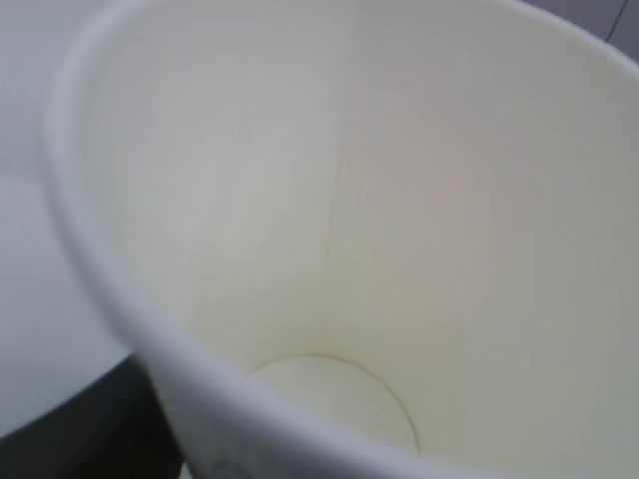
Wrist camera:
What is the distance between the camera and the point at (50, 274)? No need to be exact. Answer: 23 cm.
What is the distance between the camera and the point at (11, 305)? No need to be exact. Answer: 21 cm.
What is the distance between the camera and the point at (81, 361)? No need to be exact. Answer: 20 cm.
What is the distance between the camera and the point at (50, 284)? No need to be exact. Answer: 22 cm.
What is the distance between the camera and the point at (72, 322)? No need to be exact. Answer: 21 cm.
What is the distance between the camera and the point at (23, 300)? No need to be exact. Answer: 21 cm.
